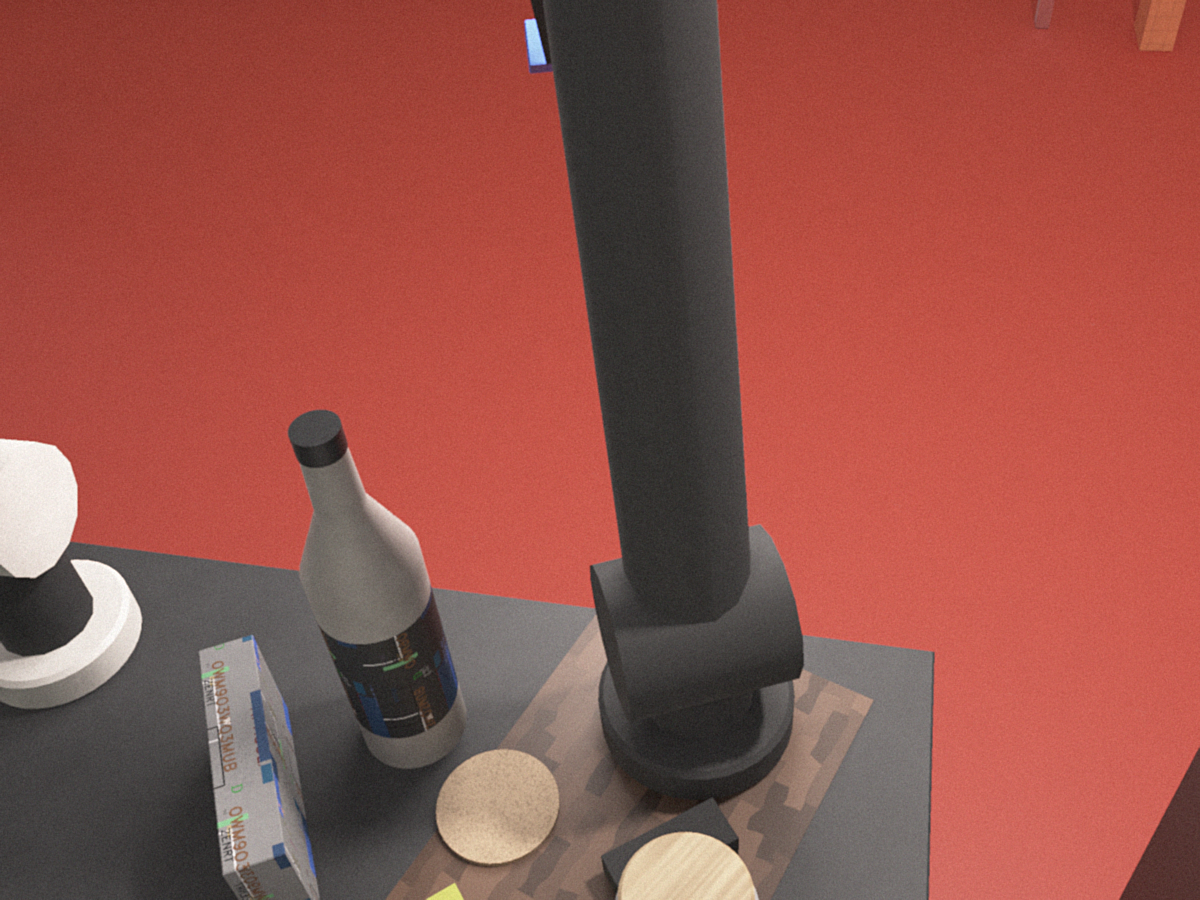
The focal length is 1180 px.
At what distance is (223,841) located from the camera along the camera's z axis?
0.710m

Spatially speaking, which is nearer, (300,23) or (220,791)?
(220,791)

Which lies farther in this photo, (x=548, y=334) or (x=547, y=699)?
(x=548, y=334)

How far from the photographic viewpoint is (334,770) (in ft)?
2.774

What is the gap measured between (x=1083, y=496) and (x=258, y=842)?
150.1cm

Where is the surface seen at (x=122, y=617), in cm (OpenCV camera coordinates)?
(-37.2, 13.0, 91.9)

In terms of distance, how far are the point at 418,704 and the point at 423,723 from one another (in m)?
0.023

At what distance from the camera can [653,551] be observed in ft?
2.279

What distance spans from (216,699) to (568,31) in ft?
1.628

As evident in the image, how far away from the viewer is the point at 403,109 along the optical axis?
9.515 ft

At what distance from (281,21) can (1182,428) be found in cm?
258.6

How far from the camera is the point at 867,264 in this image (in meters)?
2.313

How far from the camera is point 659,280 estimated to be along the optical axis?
1.932 ft

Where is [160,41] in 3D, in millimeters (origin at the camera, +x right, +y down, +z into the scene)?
(-1222, -1136, 3283)

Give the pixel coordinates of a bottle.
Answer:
(374, 606)

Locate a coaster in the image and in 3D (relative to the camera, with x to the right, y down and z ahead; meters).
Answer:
(498, 807), at (-0.070, 0.245, 0.810)

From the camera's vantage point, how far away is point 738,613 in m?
0.725

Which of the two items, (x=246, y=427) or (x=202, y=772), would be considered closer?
(x=202, y=772)

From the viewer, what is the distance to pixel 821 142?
2.644 metres
